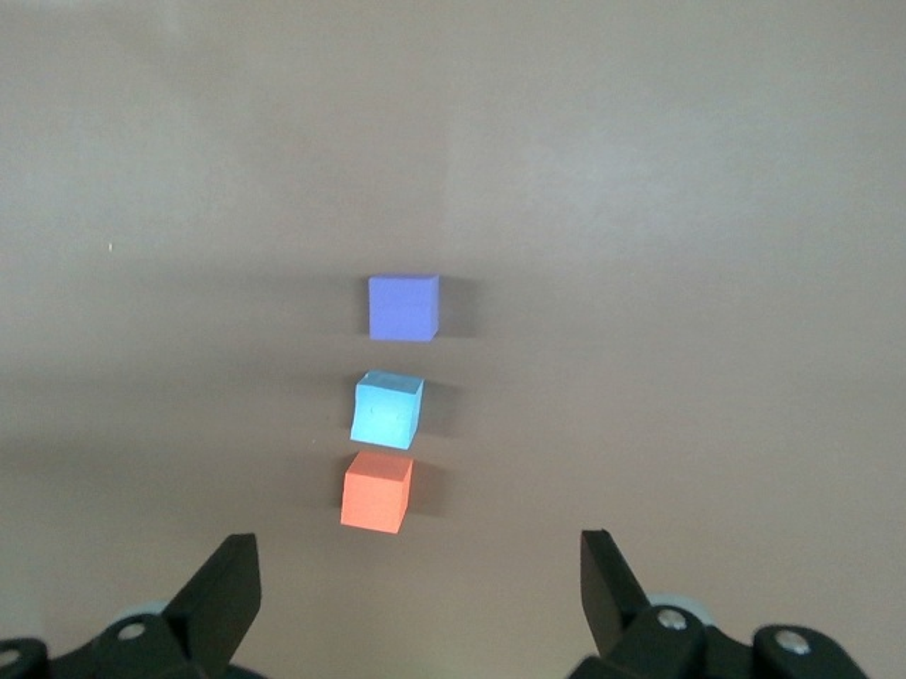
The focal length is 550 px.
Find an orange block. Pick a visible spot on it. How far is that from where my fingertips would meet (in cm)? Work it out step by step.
Where the fingertips would meet: at (420, 541), depth ≈ 16.4 cm
Orange block: at (375, 484), depth ≈ 57.0 cm
Ahead = object depth - fingertip depth = 57.0 - 16.4 = 40.6 cm
Right of the fingertips ≈ -7.3 cm
Down from the fingertips ≈ 8.9 cm
Total distance = sqrt(ahead^2 + right^2 + down^2) = sqrt(40.6^2 + (-7.3)^2 + 8.9^2) = 42.2 cm
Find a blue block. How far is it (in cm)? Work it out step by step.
Location: (388, 396)
Opposite edges: (380, 445), (392, 374)
Size in pixels = sqrt((392 - 380)^2 + (445 - 374)^2) = 72 px
Real size ≈ 7.6 cm
Distance = focal length * real size / size in pixels = 550 * 7.6 / 72 = 58.1 cm
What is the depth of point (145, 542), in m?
0.678
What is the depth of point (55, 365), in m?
0.640
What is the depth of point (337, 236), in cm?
57.6
